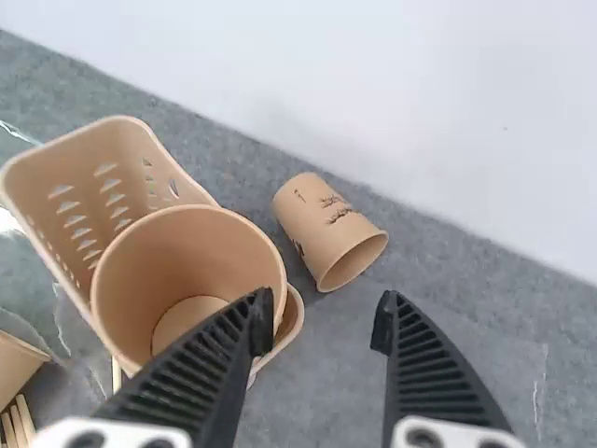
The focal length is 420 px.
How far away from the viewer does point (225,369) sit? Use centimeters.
I'd estimate 9.5 centimeters.
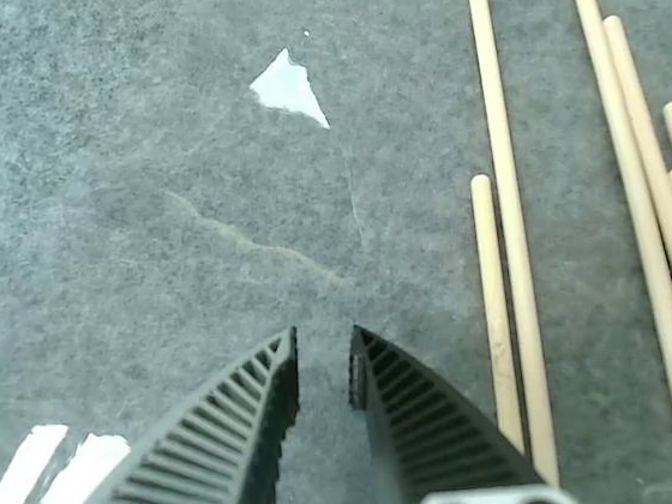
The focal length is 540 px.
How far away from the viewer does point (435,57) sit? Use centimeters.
I'd estimate 17.3 centimeters.
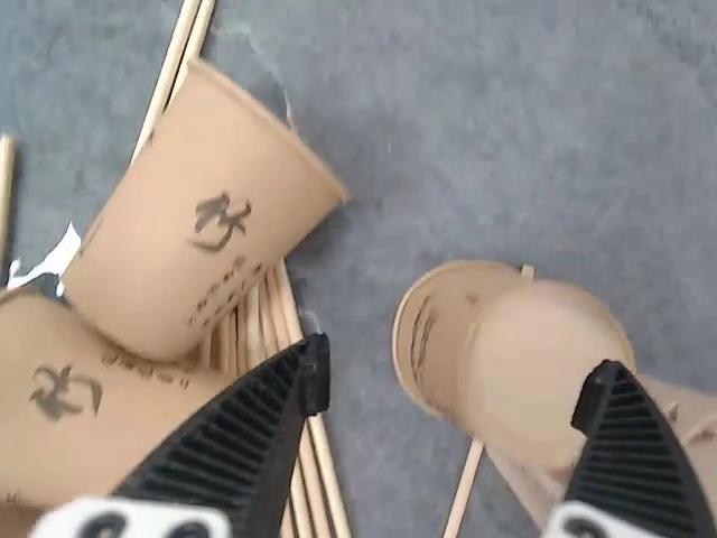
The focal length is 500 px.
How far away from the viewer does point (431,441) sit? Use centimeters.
I'd estimate 24.2 centimeters.
